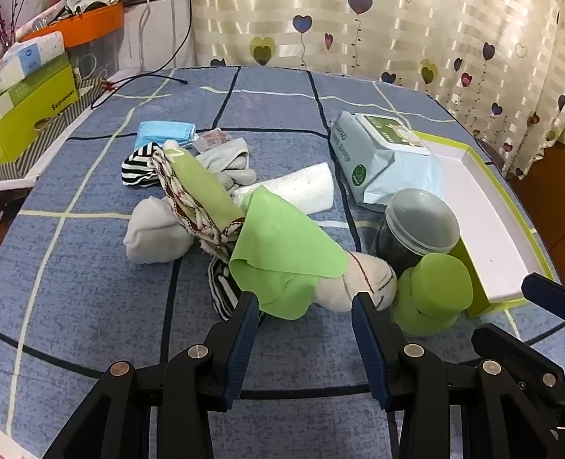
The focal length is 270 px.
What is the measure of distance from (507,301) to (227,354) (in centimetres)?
25.7

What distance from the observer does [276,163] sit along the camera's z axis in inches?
12.62

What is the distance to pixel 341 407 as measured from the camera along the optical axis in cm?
15.8

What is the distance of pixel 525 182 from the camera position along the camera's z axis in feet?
2.52

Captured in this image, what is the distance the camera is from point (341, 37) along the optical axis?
0.57m

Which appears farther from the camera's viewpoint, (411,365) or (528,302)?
(528,302)

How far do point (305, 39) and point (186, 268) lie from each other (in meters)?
0.58

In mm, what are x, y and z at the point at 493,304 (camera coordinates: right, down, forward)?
(192, 70, 185)

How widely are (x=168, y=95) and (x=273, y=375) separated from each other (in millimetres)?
483

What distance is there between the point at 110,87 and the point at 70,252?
0.49m

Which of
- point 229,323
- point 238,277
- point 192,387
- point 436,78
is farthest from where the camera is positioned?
point 436,78

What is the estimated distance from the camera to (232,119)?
0.38 m

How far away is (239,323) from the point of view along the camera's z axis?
9.5cm

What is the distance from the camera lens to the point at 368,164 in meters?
0.26

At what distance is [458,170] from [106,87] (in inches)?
29.78

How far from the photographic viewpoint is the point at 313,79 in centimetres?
52.2

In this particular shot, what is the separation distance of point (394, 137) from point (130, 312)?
0.30m

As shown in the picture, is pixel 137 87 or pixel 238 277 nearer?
pixel 238 277

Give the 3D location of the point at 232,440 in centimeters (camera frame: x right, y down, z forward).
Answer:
(-3.7, 14.0, 13.8)

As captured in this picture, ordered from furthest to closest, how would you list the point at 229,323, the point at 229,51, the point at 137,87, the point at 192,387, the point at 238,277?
1. the point at 229,51
2. the point at 137,87
3. the point at 238,277
4. the point at 229,323
5. the point at 192,387

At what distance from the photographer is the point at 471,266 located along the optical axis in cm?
20.9

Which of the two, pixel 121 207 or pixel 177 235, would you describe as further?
pixel 121 207

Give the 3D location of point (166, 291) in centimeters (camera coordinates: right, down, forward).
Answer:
(-9.6, 5.0, 20.5)
